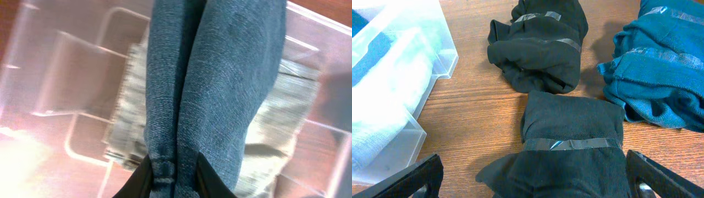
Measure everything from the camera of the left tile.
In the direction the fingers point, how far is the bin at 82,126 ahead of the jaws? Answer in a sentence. That'd be 16.6 centimeters.
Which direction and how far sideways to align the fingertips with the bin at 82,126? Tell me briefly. 15.2 centimeters to the left, roughly.
